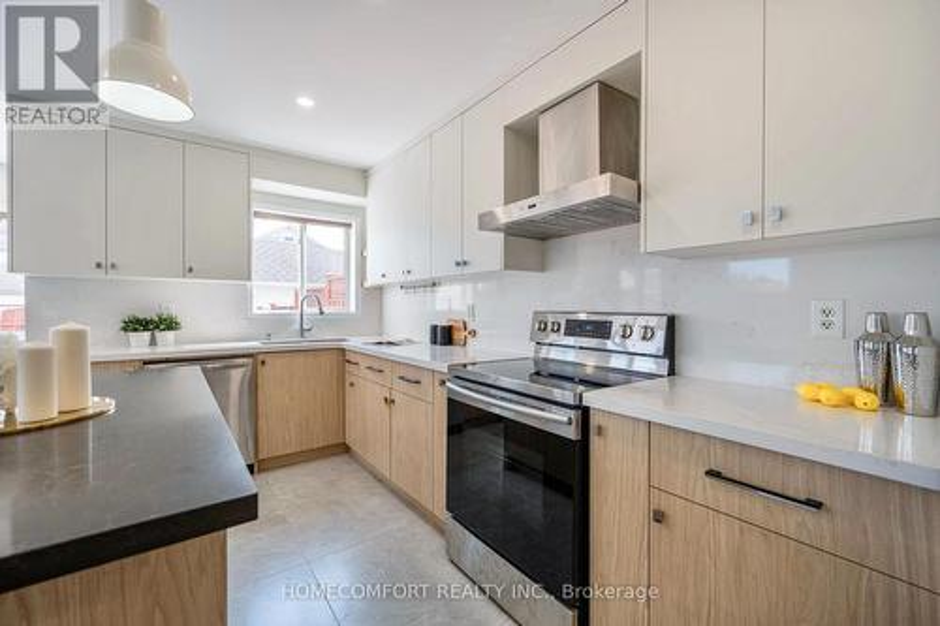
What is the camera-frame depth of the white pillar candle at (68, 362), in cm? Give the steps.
Opposite edges: (68, 322), (73, 411)
True size across the line of sight ≈ 21.6 cm
Size in the image = √((73 - 68)² + (411 - 322)²) = 89 px
Focal length ≈ 410 px
Depth = focal length × true size / size in the image = 410 × 21.6 / 89 = 99.5 cm
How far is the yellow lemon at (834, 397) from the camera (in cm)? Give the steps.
Opposite edges: (818, 398), (850, 399)
True size across the line of sight ≈ 9.1 cm
Size in the image = √((850 - 818)² + (399 - 398)²) = 32 px
Depth = focal length × true size / size in the image = 410 × 9.1 / 32 = 116.6 cm
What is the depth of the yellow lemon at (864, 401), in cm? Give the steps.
Opposite edges: (852, 401), (881, 401)
True size across the line of sight ≈ 7.7 cm
Size in the image = 881 - 852 = 29 px
Depth = focal length × true size / size in the image = 410 × 7.7 / 29 = 108.9 cm
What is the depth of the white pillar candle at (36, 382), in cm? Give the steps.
Opposite edges: (35, 342), (37, 422)
True size across the line of sight ≈ 17.5 cm
Size in the image = √((37 - 35)² + (422 - 342)²) = 80 px
Depth = focal length × true size / size in the image = 410 × 17.5 / 80 = 89.7 cm
